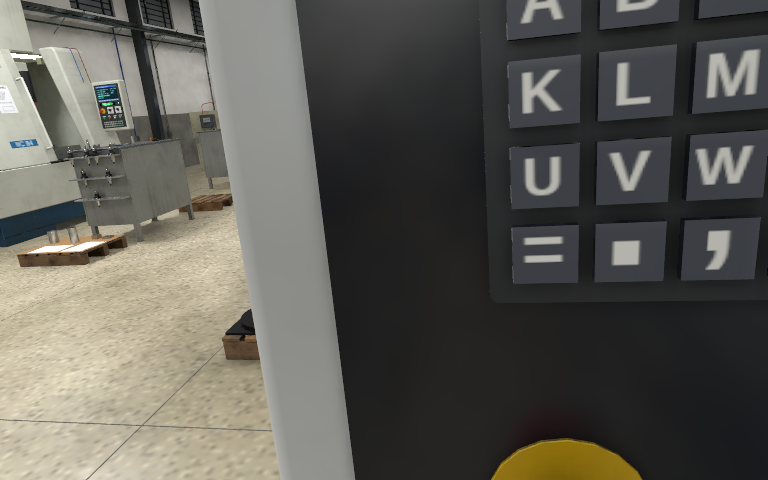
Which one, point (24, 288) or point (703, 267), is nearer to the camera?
point (703, 267)

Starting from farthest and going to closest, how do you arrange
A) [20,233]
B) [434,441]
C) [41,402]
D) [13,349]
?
[20,233]
[13,349]
[41,402]
[434,441]

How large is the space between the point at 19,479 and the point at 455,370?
2.053 metres

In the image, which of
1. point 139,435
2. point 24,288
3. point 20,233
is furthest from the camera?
point 20,233

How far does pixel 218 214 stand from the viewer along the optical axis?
598.1cm

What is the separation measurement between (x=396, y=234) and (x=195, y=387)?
2199 millimetres

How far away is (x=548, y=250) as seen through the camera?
18.6 centimetres

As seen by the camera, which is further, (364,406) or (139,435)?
(139,435)

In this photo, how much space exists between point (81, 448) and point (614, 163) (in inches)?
84.57

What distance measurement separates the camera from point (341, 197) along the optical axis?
0.660 ft

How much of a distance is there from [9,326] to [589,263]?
3723mm

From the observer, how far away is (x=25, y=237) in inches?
215.78

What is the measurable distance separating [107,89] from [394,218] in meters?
7.519

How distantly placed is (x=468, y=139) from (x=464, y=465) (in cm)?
14.3

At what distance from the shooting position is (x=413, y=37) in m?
0.180

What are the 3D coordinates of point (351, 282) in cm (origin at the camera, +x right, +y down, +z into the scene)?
(-1.4, 1.8, 21.1)

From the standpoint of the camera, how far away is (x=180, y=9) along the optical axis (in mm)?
12595

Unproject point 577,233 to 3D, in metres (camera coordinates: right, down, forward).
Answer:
(0.070, -0.002, 0.182)

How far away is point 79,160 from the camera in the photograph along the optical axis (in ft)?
15.796

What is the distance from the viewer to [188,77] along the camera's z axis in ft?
42.087

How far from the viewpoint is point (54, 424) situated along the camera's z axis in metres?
1.971

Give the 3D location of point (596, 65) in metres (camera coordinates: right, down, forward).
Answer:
(0.071, -0.059, 0.170)

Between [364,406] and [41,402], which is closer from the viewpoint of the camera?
[364,406]
